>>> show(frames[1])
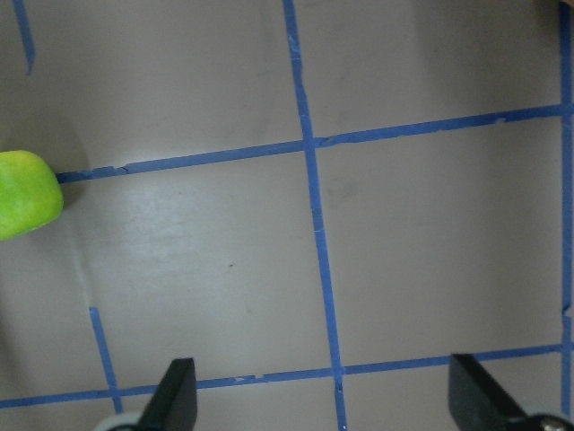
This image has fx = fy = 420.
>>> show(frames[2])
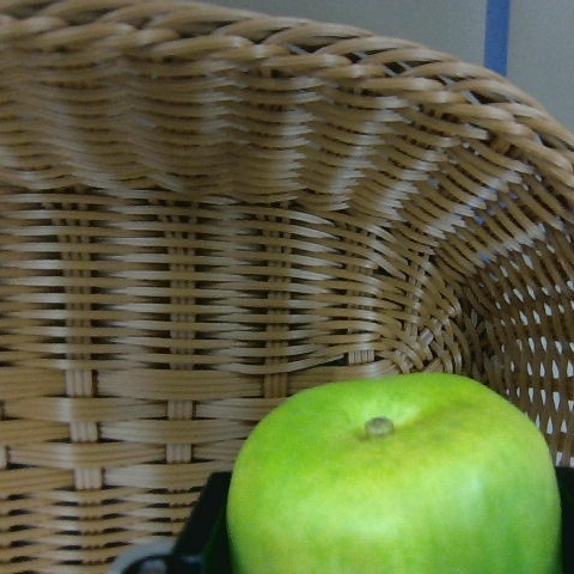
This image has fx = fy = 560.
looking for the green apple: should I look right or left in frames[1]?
Left.
